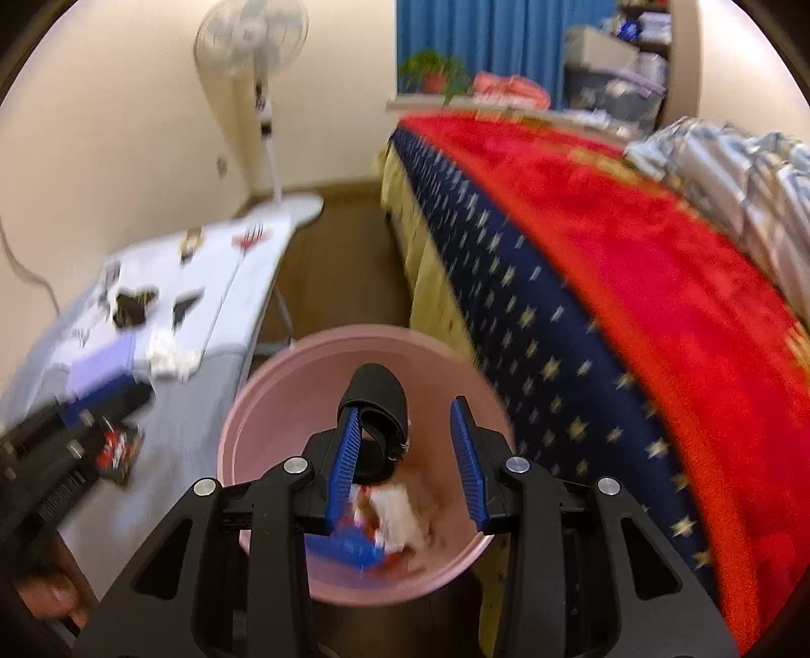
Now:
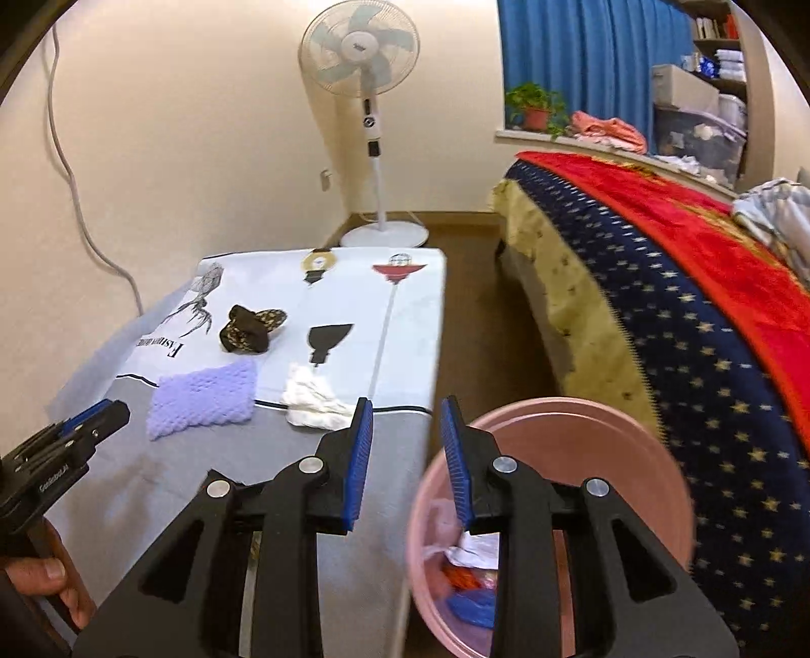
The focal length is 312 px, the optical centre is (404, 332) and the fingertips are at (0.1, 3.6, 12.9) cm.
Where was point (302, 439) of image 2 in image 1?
[159, 387]
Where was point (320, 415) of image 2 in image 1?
[167, 366]
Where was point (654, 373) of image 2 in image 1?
[462, 297]
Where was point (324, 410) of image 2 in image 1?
[171, 362]
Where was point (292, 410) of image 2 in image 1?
[152, 366]
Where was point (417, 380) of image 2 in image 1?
[238, 331]
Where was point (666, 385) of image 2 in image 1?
[472, 306]
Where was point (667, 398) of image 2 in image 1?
[474, 319]
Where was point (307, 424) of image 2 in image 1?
[159, 375]
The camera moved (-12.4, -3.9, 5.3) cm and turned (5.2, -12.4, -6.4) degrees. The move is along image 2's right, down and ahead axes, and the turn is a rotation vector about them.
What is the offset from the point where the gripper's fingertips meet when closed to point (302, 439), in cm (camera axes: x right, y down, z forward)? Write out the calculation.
Match in image 1: (159, 387)
Lens distortion: too large to triangulate
Depth ≈ 25.3 cm
Right of the camera ≈ -8.9 cm
Down from the camera ≈ 9.5 cm
From the fingertips = (right, down, depth) − fingertips = (-8.9, 9.5, 25.3) − (0.1, 3.6, 12.9) = (-9.0, 5.9, 12.4) cm
Between the fingers? no
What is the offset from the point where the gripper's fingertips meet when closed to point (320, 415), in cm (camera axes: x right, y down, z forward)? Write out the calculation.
Match in image 1: (167, 366)
Lens distortion: too large to triangulate
Depth ≈ 25.6 cm
Right of the camera ≈ -7.3 cm
Down from the camera ≈ 7.2 cm
From the fingertips = (right, down, depth) − fingertips = (-7.3, 7.2, 25.6) − (0.1, 3.6, 12.9) = (-7.4, 3.6, 12.7) cm
Between the fingers? no
